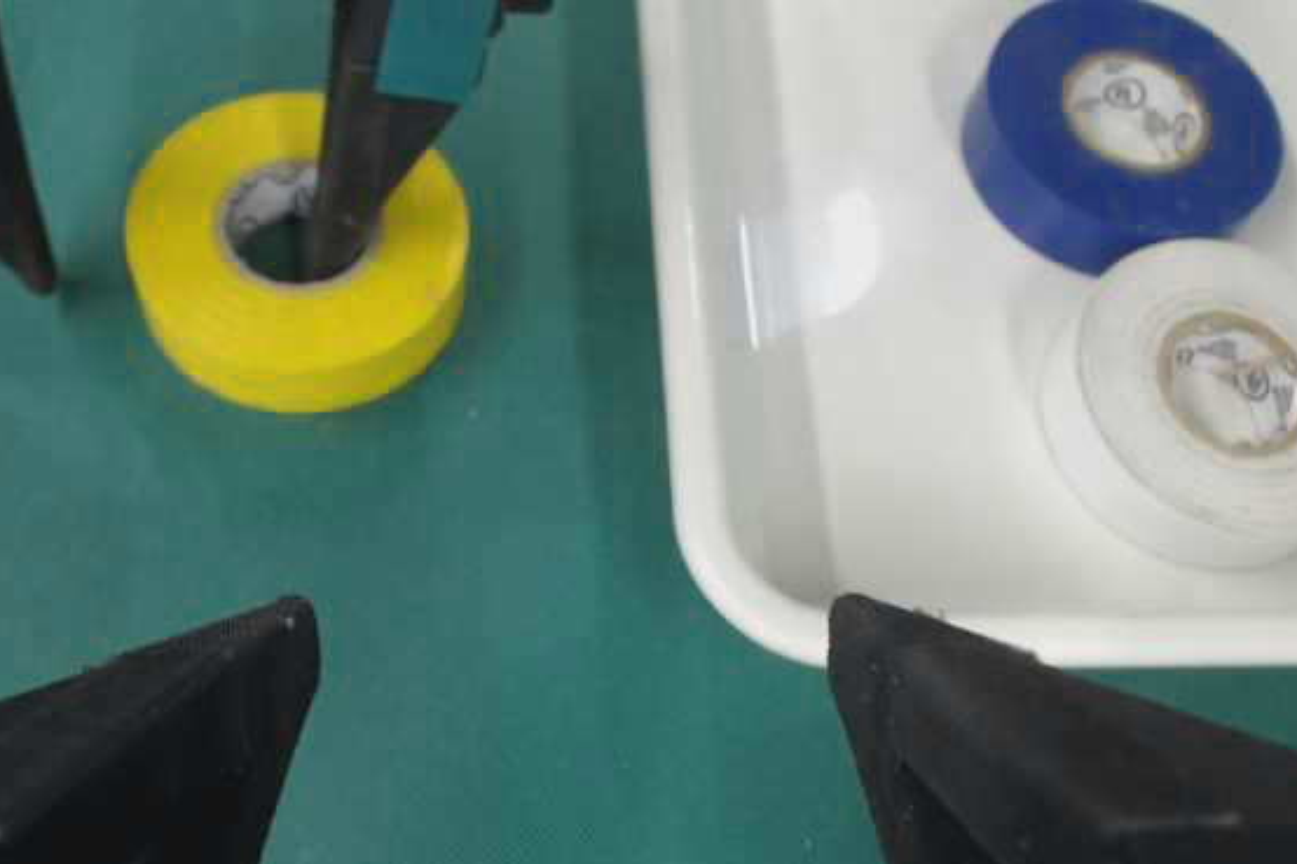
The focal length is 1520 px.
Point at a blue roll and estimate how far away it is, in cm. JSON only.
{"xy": [1120, 134], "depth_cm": 36.4}
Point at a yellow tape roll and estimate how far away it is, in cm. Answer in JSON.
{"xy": [328, 345], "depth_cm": 31.2}
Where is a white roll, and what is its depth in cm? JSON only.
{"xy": [1199, 387], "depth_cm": 33.9}
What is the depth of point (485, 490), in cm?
32.2
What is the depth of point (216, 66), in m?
0.360
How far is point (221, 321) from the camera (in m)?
0.311
